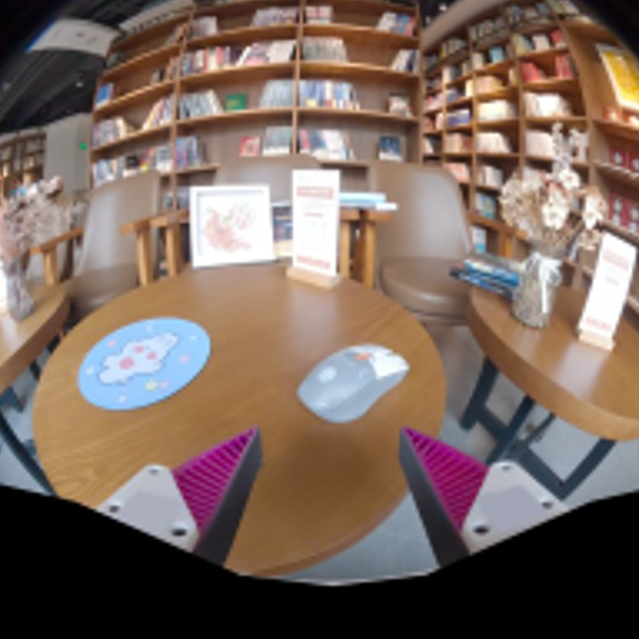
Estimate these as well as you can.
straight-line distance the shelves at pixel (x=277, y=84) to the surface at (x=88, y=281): 1.651 m
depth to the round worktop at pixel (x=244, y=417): 0.264 m
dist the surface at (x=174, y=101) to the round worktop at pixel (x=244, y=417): 2.183 m
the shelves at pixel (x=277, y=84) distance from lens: 1.449 m
